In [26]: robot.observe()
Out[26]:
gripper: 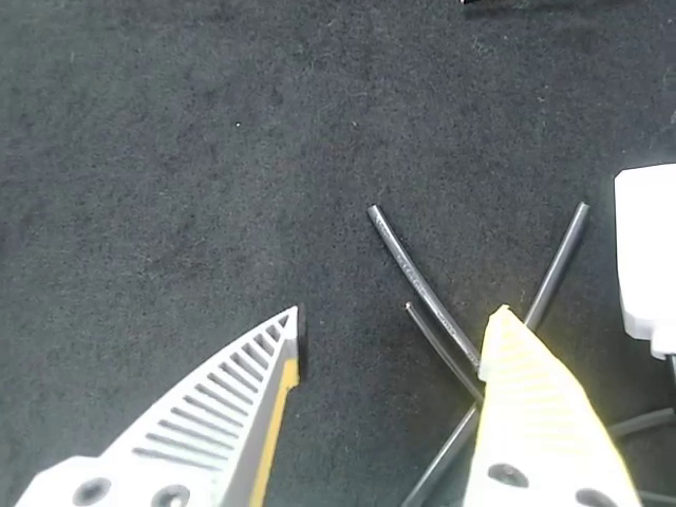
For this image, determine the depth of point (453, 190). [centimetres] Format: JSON {"result_cm": 17.5}
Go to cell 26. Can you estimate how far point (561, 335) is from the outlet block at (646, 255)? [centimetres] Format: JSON {"result_cm": 3.8}
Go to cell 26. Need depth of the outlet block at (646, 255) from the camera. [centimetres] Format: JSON {"result_cm": 13.9}
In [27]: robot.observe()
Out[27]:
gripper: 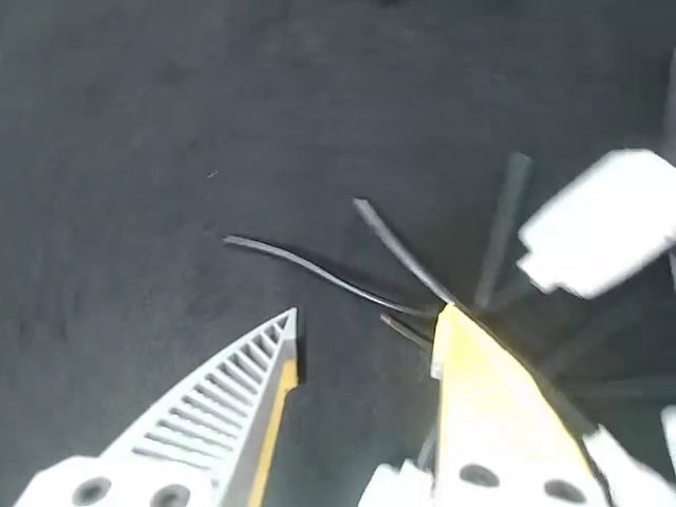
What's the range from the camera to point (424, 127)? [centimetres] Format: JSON {"result_cm": 19.5}
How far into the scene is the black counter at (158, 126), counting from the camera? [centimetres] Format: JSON {"result_cm": 21.4}
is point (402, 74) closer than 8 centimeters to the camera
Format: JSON {"result": false}
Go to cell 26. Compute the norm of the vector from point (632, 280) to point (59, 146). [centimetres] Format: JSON {"result_cm": 20.5}
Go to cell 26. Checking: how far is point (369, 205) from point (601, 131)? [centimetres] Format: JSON {"result_cm": 9.0}
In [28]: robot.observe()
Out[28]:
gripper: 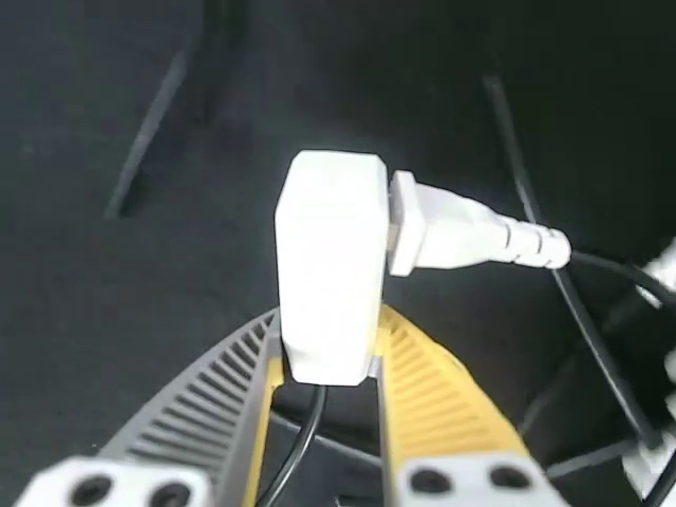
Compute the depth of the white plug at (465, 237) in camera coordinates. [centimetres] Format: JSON {"result_cm": 10.5}
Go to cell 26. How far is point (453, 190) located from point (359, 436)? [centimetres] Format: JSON {"result_cm": 9.2}
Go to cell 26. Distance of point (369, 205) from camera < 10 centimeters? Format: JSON {"result": false}
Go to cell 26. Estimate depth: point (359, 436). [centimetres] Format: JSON {"result_cm": 15.9}
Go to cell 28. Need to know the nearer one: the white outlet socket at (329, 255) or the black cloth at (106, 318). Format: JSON {"result": "white outlet socket"}
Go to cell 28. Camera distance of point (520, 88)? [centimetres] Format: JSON {"result_cm": 14.5}
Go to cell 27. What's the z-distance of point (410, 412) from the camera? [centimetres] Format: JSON {"result_cm": 19.6}
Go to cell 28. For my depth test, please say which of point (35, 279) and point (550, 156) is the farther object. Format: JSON {"result": "point (35, 279)"}
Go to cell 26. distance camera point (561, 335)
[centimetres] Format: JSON {"result_cm": 16.2}
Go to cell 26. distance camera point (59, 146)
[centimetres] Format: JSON {"result_cm": 18.9}
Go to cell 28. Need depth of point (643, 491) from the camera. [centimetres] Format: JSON {"result_cm": 16.5}
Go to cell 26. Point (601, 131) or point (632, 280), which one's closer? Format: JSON {"result": "point (632, 280)"}
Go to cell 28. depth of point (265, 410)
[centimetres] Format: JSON {"result_cm": 10.1}
